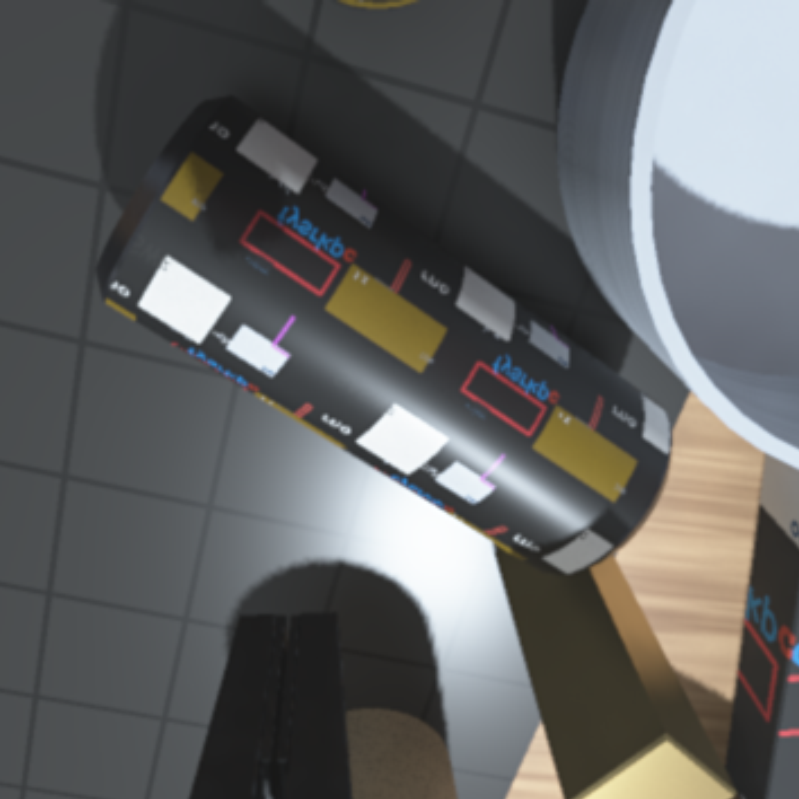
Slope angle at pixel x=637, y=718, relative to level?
90°
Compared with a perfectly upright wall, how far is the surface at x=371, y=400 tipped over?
79°
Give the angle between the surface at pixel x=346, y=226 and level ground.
52°
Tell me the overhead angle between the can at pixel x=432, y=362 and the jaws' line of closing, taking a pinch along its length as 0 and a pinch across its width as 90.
36°
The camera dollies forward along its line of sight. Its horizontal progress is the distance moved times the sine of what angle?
23°
